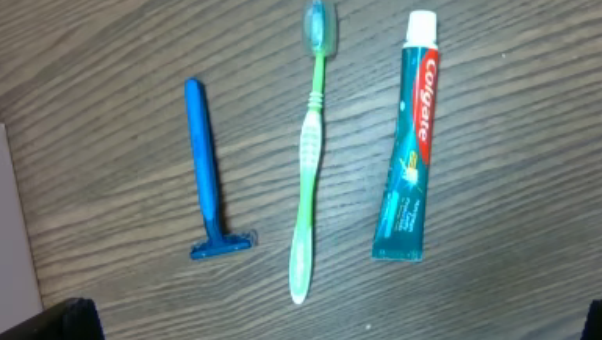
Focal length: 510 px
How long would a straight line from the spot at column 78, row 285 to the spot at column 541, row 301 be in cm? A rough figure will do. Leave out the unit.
30
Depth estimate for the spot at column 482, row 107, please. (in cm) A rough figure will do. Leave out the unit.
30
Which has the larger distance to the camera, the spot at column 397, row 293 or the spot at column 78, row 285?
spot at column 78, row 285
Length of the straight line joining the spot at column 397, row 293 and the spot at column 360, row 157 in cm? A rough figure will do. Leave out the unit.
9
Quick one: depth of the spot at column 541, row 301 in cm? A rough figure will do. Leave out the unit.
29
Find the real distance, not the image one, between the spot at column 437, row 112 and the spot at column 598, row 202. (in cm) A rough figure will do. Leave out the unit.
11
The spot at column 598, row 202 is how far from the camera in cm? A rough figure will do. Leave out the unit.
28
